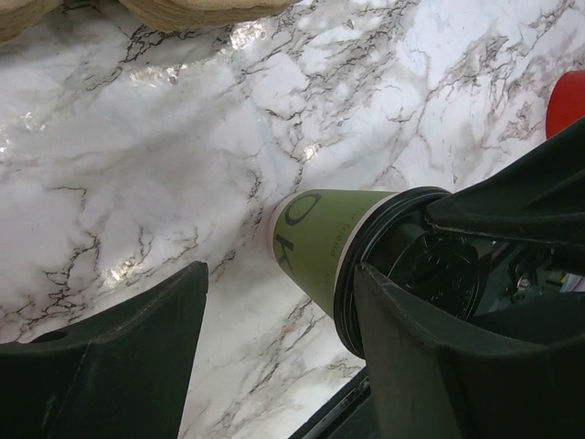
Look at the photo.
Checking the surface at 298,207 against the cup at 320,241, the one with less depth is the cup at 320,241.
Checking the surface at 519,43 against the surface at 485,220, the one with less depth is the surface at 485,220.
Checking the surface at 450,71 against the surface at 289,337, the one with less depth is the surface at 289,337.
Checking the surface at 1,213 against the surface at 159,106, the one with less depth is the surface at 1,213.
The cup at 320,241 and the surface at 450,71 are 24.4 centimetres apart.
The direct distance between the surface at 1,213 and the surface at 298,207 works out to 15.3 centimetres.
